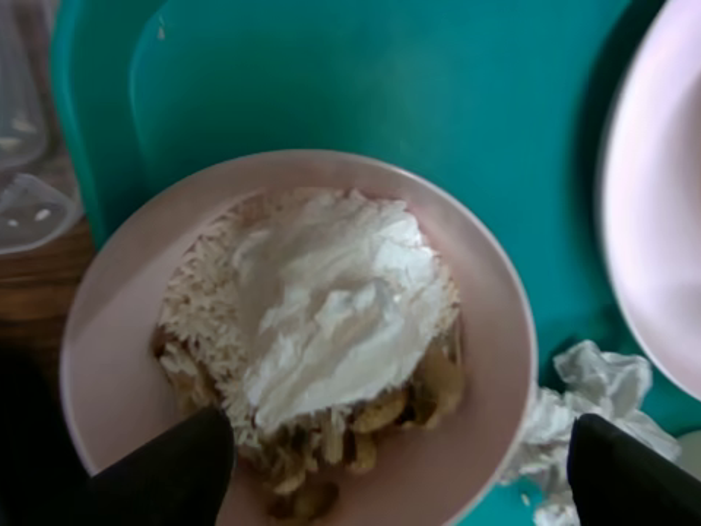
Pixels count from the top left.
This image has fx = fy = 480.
Alignment to the bowl at pixel 438,466, two components please: lateral and vertical. right 1.2 cm / down 5.1 cm
pointing at the teal tray at pixel 457,88: required horizontal and vertical move right 1.8 cm / up 5.6 cm
aim check on the white tissue at pixel 608,377, tolerance 4.3 cm
Write 1 for yes and 0 for no. 0
Say the depth of the bowl at pixel 438,466. 15.0 cm
What distance along the pointing axis separates the jaws from the white tissue at pixel 608,377? 6.6 cm
how much further does the gripper need to advance to be level with the teal tray at pixel 457,88 9.5 cm
